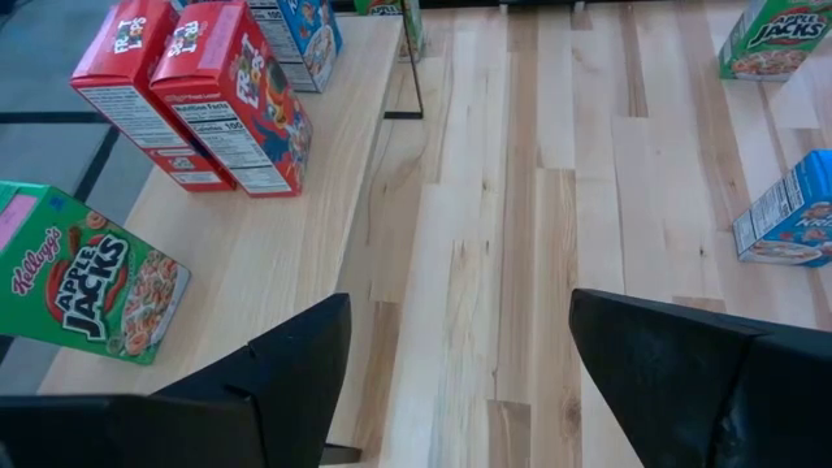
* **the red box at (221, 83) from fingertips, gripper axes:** 0.123m left; 0.057m up; 0.155m forward
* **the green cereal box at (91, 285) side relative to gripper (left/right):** Left
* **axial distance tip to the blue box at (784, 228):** 0.242m
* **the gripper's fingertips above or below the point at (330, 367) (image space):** Above
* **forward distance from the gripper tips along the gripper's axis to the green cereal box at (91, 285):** 0.118m
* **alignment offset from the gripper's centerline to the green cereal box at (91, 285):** 0.199m left; 0.052m down
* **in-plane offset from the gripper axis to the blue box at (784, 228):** 0.301m right; 0.058m down
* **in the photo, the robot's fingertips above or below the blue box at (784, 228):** Below
